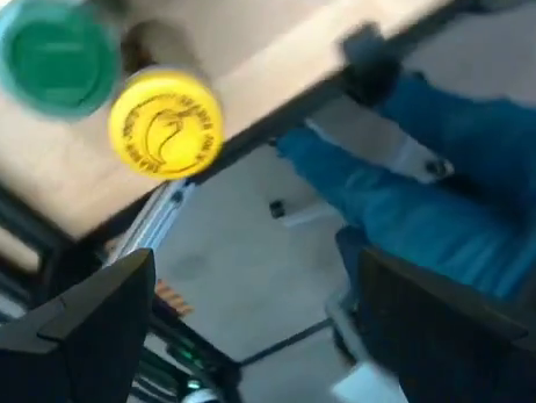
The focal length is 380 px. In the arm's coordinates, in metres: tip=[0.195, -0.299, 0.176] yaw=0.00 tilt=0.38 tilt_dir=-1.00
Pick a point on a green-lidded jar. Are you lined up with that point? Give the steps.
Green-lidded jar: at (53, 55)
Spot straight below the gripper: (206, 148)
Offset right in the picture ≈ -0.054 m
Offset up in the picture ≈ 0.041 m
Picture right, in the arm's axes = (cos(yaw), sin(yaw)) = (cos(0.00), sin(0.00)) = (1.000, 0.000)
Picture up, in the arm's axes = (-sin(yaw), cos(yaw)) = (0.000, 1.000)
Move = offset right · picture right + offset up · picture up = -0.054 · (1.000, 0.000) + 0.041 · (0.000, 1.000) = (-0.054, 0.041) m
Target = tip + move = (0.195, -0.299) + (-0.054, 0.041) = (0.141, -0.258) m
Length of the move = √((-0.054)² + 0.041²) = 0.068 m
Lined up (within 0.02 m)? 0.068 ≥ 0.02, so no
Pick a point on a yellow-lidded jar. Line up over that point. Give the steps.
Yellow-lidded jar: at (165, 122)
Spot straight below the gripper: (206, 148)
Offset right in the picture ≈ -0.017 m
Offset up in the picture ≈ 0.013 m
Picture right, in the arm's axes = (cos(yaw), sin(yaw)) = (cos(0.00), sin(0.00)) = (1.000, 0.000)
Picture up, in the arm's axes = (-sin(yaw), cos(yaw)) = (0.000, 1.000)
Move = offset right · picture right + offset up · picture up = -0.017 · (1.000, 0.000) + 0.013 · (0.000, 1.000) = (-0.017, 0.013) m
Target = tip + move = (0.195, -0.299) + (-0.017, 0.013) = (0.178, -0.286) m
Length of the move = √((-0.017)² + 0.013²) = 0.021 m
Already lined up (within 0.02 m)? 0.021 ≥ 0.02, so no
